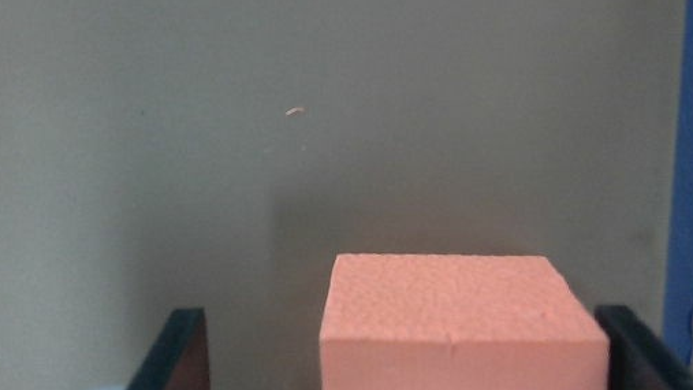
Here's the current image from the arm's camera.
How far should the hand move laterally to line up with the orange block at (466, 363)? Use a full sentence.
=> The horizontal offset in the image from the tool tip to the orange block at (466, 363) is 0.5 in right.
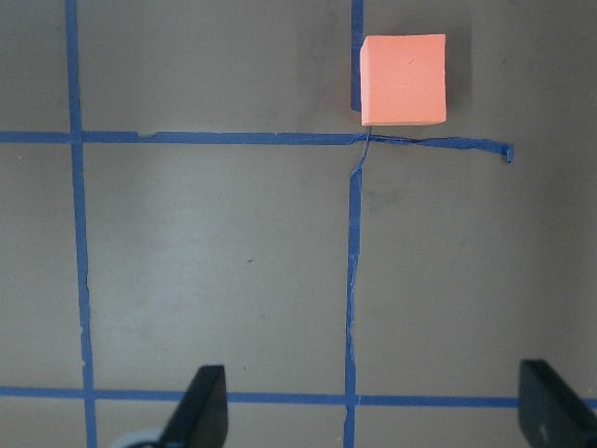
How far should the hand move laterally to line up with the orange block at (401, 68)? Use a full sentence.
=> The horizontal offset in the image from the tool tip to the orange block at (401, 68) is 1.4 in right.
